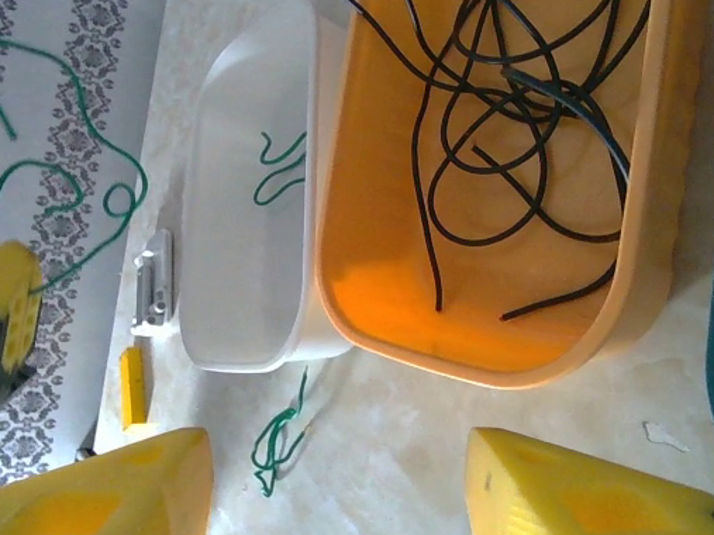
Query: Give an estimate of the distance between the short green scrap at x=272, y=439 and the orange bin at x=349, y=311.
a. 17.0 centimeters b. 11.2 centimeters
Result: a. 17.0 centimeters
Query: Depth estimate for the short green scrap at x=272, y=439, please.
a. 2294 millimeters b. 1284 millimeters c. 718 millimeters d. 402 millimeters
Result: d. 402 millimeters
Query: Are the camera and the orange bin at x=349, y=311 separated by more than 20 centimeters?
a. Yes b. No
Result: a. Yes
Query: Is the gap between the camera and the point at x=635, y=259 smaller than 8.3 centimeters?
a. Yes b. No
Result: b. No
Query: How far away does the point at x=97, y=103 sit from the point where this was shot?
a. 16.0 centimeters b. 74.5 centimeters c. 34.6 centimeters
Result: b. 74.5 centimeters
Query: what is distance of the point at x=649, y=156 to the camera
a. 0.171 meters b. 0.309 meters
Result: a. 0.171 meters
